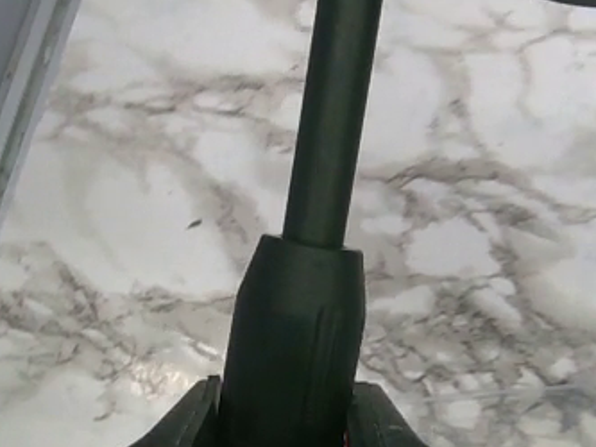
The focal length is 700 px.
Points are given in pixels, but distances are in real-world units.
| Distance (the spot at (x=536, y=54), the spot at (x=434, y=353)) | 8 in |
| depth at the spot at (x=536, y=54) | 19 in |
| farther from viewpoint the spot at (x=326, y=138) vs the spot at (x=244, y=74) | The spot at (x=244, y=74) |
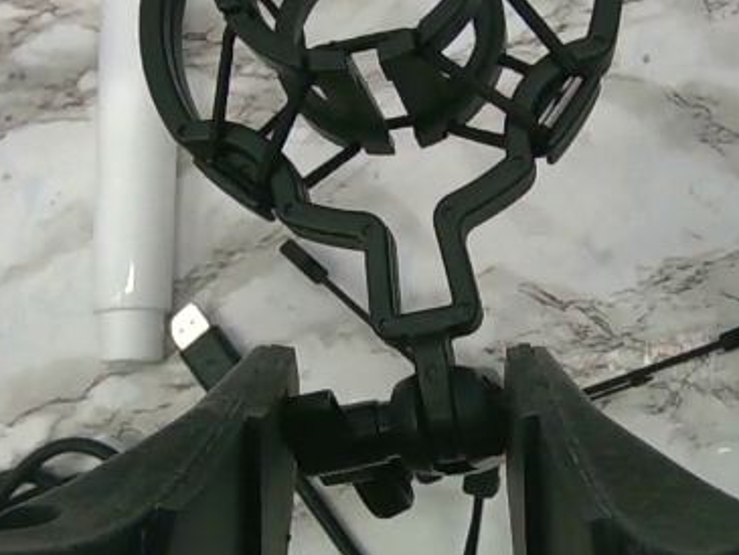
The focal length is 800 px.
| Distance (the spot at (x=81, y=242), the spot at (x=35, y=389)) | 3 in |
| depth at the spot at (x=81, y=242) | 14 in |
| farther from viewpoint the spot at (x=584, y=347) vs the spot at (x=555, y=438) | The spot at (x=584, y=347) |
